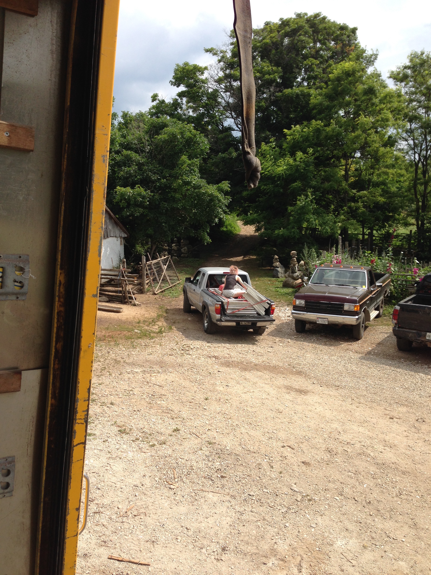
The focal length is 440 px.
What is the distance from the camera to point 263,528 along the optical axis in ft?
12.8

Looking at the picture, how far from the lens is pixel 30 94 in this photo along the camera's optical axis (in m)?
1.61

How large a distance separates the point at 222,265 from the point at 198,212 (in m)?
5.31

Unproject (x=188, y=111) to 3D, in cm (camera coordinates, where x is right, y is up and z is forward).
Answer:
(-185, 1188, 2947)

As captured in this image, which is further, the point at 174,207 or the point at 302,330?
the point at 174,207

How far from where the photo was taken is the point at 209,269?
12352 mm

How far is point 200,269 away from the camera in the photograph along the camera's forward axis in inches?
512

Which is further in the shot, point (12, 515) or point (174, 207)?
point (174, 207)

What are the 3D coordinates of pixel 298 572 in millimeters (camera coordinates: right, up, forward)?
(635, -2190, 3355)

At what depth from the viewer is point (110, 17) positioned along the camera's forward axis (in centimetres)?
164

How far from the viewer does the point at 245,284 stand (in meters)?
11.6

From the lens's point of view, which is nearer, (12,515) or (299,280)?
(12,515)

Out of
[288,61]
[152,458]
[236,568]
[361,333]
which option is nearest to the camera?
[236,568]

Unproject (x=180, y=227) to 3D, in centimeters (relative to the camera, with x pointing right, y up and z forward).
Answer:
(-181, 311, 2269)

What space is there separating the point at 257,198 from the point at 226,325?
17922mm

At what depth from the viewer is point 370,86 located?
22.8 meters

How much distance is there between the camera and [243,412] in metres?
6.39

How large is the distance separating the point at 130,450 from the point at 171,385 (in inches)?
90.4

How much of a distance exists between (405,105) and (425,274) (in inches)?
649

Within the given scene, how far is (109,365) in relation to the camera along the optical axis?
27.1 ft

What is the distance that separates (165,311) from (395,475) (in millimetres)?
9898

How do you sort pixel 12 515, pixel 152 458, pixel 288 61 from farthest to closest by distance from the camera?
pixel 288 61
pixel 152 458
pixel 12 515

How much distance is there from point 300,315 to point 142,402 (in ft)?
18.5
